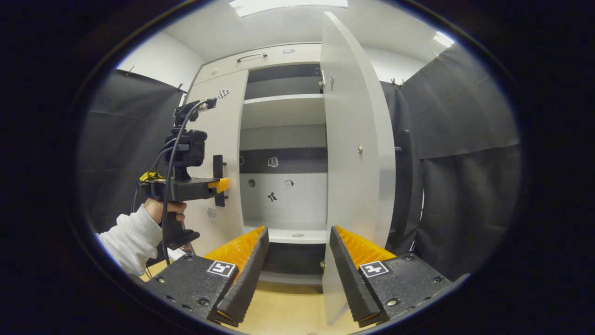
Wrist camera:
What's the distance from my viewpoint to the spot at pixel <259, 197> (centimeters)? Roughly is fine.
67

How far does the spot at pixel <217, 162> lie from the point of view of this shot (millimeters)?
328

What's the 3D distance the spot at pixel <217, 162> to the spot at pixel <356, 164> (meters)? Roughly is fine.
0.32

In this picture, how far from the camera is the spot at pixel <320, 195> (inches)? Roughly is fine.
25

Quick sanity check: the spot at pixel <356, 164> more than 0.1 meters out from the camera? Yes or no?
Yes.

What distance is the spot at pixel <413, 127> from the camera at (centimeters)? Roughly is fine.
79

